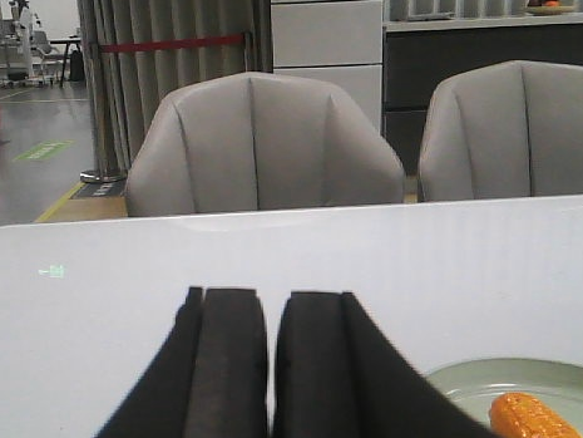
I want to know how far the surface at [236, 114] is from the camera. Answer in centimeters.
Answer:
114.7
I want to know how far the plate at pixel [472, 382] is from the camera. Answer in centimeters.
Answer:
44.4
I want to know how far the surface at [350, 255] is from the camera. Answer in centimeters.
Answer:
72.2
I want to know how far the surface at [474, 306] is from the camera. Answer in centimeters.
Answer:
59.2
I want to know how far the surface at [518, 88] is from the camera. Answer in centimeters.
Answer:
120.5
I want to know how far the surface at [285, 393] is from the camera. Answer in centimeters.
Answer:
8.9
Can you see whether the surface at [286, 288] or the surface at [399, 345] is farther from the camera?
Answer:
surface at [286, 288]
